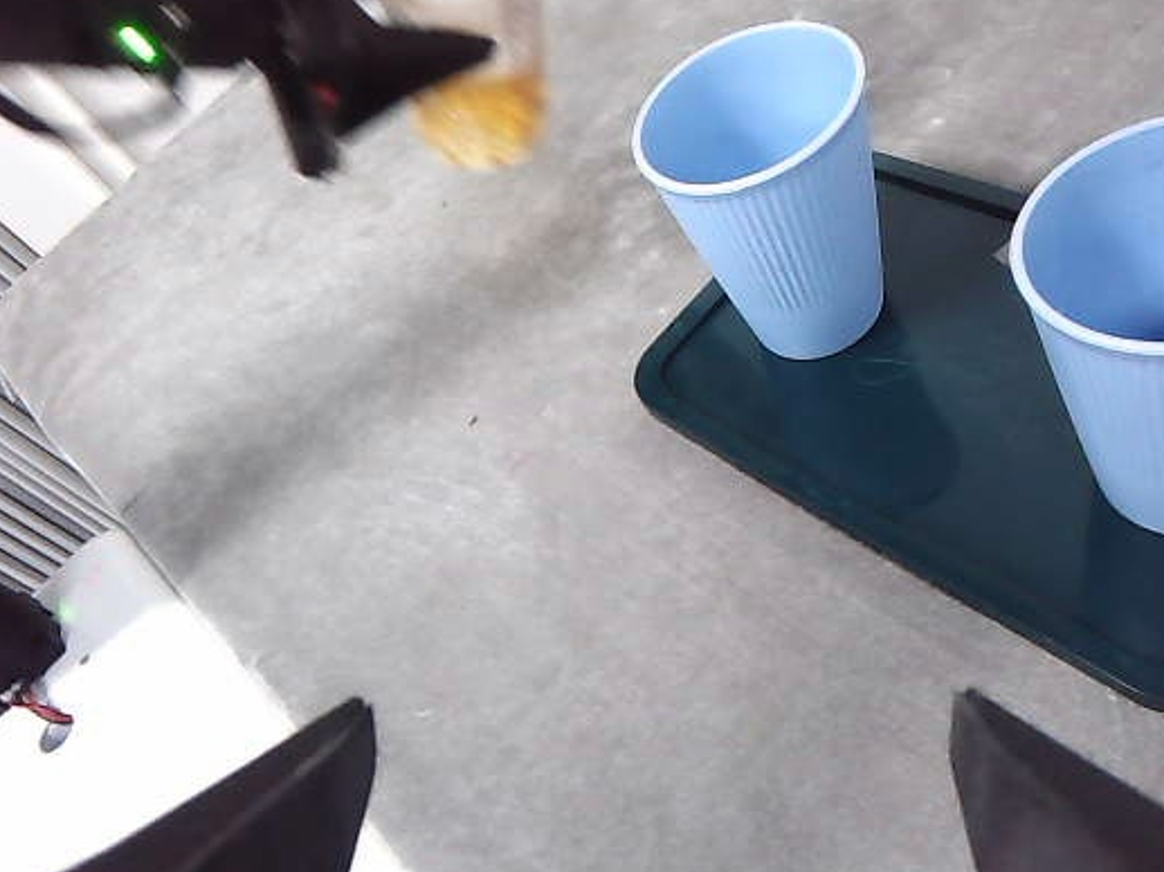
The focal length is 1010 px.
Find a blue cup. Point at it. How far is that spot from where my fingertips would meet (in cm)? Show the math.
Where the fingertips would meet: at (666, 727), depth ≈ 12.3 cm
Blue cup: at (753, 138), depth ≈ 39.2 cm
Ahead = object depth − fingertip depth = 39.2 − 12.3 = 26.9 cm
Right of the fingertips ≈ 3.6 cm
Down from the fingertips ≈ -16.4 cm
Distance = √(ahead² + right² + down²) = √(26.9² + 3.6² + (-16.4)²) = 31.7 cm
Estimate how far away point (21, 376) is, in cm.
67.9
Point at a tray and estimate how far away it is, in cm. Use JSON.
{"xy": [926, 441], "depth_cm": 37.4}
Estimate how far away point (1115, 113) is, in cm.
42.9
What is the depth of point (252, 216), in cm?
67.5
